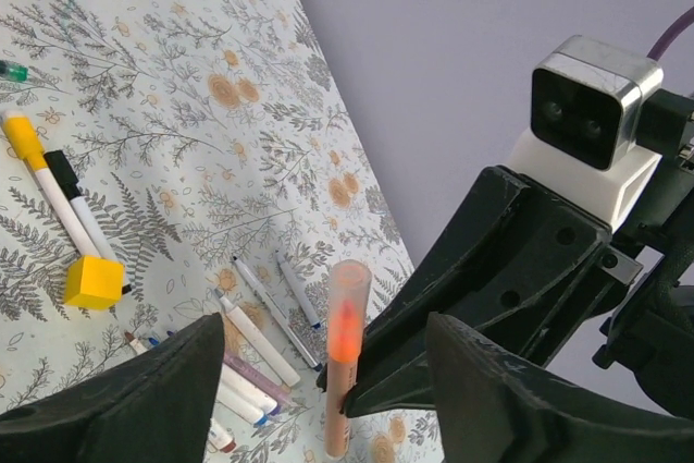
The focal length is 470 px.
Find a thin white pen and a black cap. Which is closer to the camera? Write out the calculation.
Thin white pen: at (292, 278), depth ≈ 45.2 cm
Black cap: at (58, 163), depth ≈ 30.6 cm
Comparison: 30.6 < 45.2
Closer: black cap
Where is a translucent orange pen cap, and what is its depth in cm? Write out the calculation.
Location: (349, 278)
Edges: (329, 310), (366, 312)
Apparent size = √((366 - 329)² + (312 - 310)²) = 37 px
True size ≈ 1.2 cm
Depth = focal length × true size / apparent size = 470 × 1.2 / 37 = 15.2 cm
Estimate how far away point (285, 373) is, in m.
0.401
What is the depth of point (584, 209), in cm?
20.4
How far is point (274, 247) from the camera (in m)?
0.459
